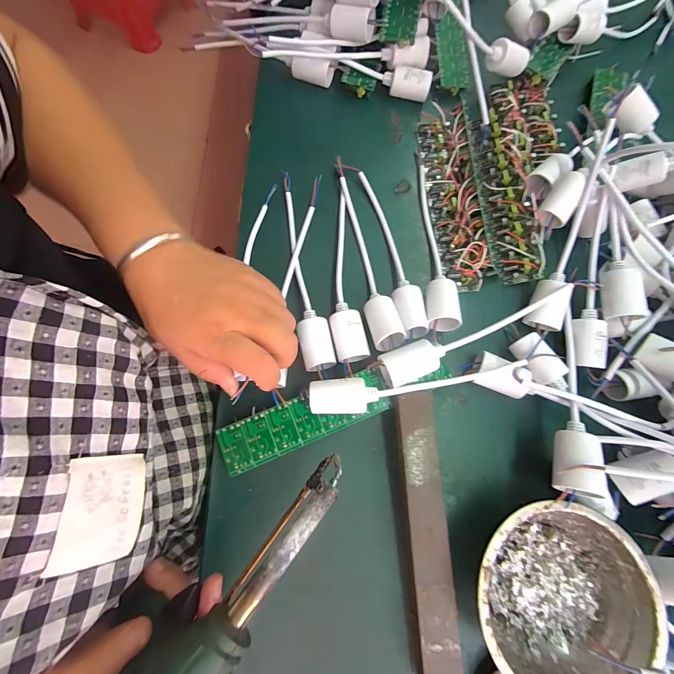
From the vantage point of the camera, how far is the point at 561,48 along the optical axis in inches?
14.55

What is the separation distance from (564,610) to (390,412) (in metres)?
0.19

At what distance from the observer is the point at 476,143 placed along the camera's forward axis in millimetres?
354

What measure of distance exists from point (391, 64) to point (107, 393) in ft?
1.43

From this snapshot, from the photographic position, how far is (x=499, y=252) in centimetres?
31.8

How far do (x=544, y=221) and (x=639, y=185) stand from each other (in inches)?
3.71

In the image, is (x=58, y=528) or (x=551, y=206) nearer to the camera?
(x=58, y=528)

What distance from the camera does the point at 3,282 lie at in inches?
5.75

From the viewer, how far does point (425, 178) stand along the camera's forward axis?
0.34m

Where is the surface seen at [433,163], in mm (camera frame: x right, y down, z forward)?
(106, -191, 339)

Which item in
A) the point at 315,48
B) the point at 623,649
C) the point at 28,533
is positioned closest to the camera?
the point at 28,533

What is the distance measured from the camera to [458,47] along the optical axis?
0.37 m

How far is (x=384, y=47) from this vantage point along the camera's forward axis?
1.129 ft

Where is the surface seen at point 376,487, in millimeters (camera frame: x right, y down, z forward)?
(34, 131, 269)

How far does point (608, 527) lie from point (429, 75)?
462 millimetres

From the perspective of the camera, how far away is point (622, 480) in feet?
0.79

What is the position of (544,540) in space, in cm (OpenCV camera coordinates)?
(16.6, 16.2, 24.6)

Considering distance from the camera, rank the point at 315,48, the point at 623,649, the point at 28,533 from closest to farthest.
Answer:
1. the point at 28,533
2. the point at 623,649
3. the point at 315,48

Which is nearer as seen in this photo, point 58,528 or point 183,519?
point 58,528

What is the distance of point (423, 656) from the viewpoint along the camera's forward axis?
221 millimetres

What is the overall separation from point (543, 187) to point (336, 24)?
0.29 meters

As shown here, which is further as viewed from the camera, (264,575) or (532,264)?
(532,264)
